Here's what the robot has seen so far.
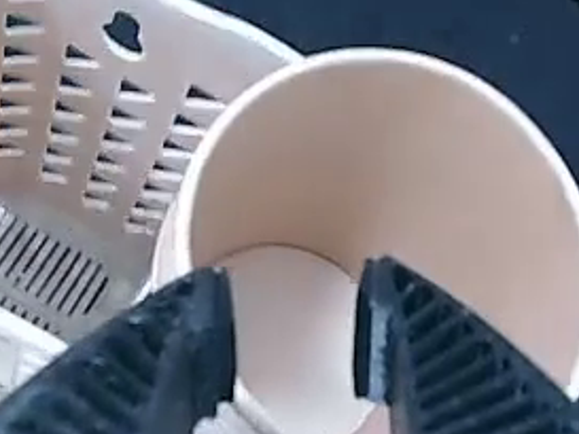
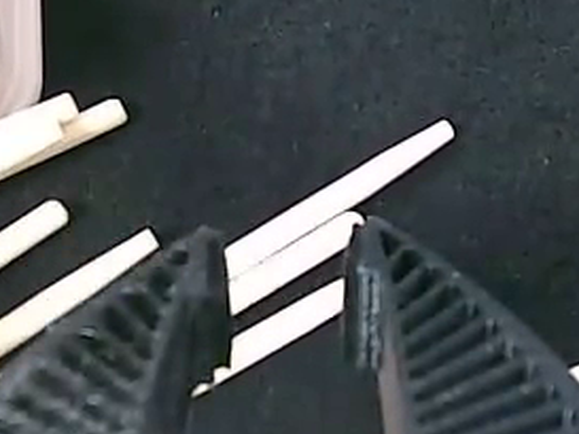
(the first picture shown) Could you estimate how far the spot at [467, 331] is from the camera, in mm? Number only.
118

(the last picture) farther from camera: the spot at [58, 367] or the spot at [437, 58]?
spot at [437, 58]

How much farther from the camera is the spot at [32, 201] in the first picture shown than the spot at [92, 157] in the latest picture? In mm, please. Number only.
139

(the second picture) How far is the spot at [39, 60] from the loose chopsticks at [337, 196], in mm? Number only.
68

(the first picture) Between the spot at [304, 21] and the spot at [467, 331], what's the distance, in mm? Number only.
277

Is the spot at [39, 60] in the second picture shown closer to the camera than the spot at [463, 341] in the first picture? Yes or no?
No

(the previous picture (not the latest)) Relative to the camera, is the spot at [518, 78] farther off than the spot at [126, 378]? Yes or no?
Yes

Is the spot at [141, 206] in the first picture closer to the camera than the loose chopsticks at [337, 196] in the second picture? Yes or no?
No

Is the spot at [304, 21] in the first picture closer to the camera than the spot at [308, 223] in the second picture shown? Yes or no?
No

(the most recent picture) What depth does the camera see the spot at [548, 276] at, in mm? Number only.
178

